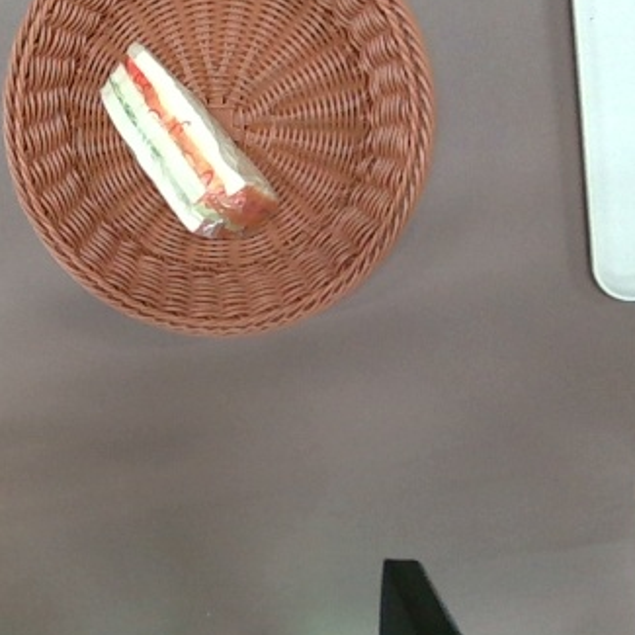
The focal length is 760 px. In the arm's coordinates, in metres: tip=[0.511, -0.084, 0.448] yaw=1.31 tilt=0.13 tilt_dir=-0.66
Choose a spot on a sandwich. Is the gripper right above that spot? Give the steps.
Sandwich: pixel (186, 143)
Where the gripper would land: (229, 237)
Gap right in the image ≈ -0.023 m
Gap up in the image ≈ 0.074 m
Image right, in the arm's axes = (cos(yaw), sin(yaw)) = (cos(1.31), sin(1.31)) = (0.258, 0.966)
Image up, in the arm's axes = (-sin(yaw), cos(yaw)) = (-0.966, 0.258)
Move = gap right · image right + gap up · image up = -0.023 · (0.258, 0.966) + 0.074 · (-0.966, 0.258) = (-0.077, -0.003) m
New position = tip + move = (0.511, -0.084) + (-0.077, -0.003) = (0.434, -0.087) m
Distance to move = √((-0.077)² + (-0.003)²) = 0.077 m
Lined up (within 0.02 m)? 0.077 ≥ 0.02, so no
